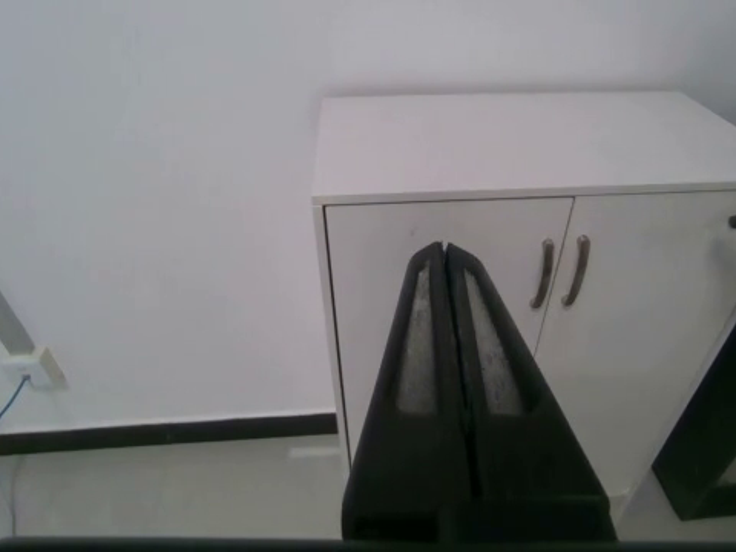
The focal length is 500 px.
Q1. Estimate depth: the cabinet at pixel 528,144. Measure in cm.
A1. Approximately 51.5 cm.

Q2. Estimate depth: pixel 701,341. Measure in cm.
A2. Approximately 58.7 cm.

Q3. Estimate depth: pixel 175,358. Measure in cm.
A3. Approximately 93.3 cm.

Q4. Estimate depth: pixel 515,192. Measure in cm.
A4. Approximately 44.9 cm.

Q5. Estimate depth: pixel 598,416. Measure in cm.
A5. Approximately 67.8 cm.

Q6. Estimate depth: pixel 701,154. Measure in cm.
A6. Approximately 49.6 cm.

